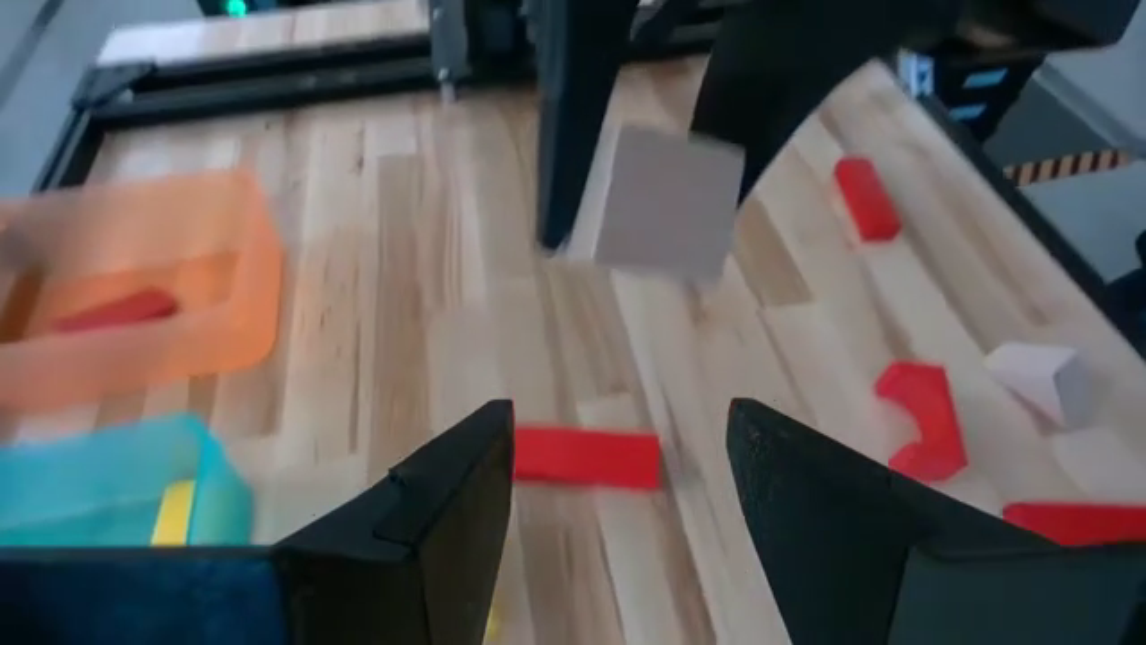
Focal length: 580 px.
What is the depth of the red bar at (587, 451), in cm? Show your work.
True span ~ 3.0 cm
Endpoints: (586, 485), (589, 430)
Span in the image = sqrt((589 - 586)**2 + (485 - 430)**2) = 55 px
Distance from the camera = focal length * true span / span in the image = 580 * 3.0 / 55 = 31.6 cm
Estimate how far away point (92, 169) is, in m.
0.486
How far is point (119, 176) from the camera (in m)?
0.480
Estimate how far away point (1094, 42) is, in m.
0.129
